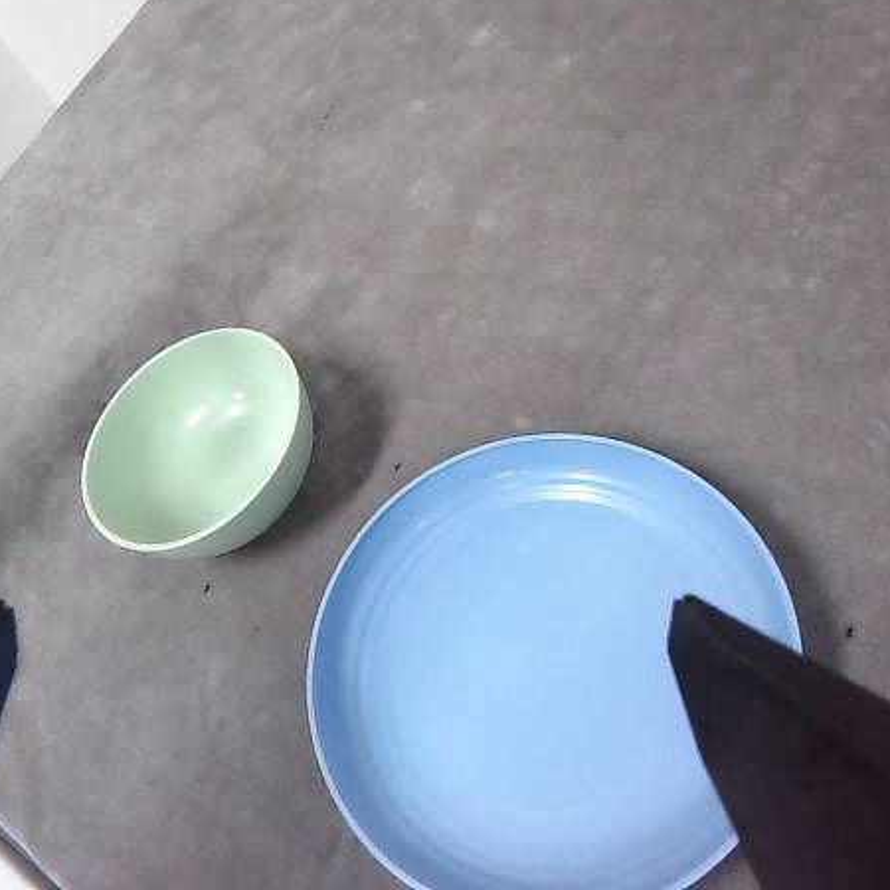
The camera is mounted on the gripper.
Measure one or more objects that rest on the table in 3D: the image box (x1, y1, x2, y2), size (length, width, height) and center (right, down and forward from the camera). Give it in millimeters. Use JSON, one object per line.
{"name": "light green bowl", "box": [81, 328, 312, 558], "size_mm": [143, 134, 50], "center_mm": [-133, 1, 484]}

